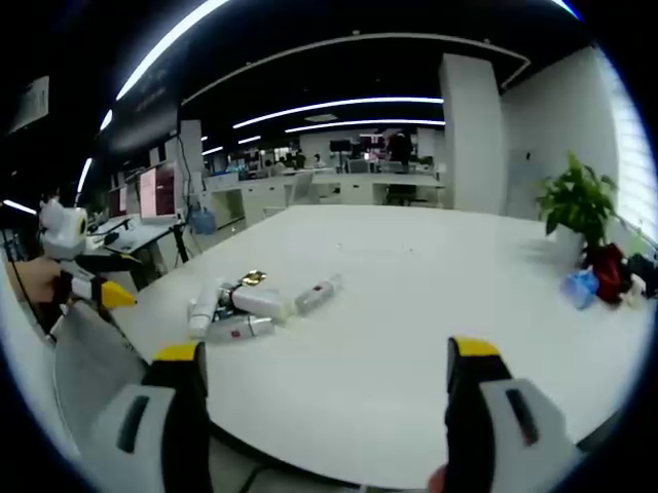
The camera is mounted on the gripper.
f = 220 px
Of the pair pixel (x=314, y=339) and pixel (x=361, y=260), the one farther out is pixel (x=361, y=260).
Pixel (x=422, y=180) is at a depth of 256.6 centimeters.
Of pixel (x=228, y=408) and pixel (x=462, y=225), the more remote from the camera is pixel (x=462, y=225).
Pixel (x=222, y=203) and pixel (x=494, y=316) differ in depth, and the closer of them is pixel (x=494, y=316).
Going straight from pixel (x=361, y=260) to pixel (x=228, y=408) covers 47.2 centimeters.
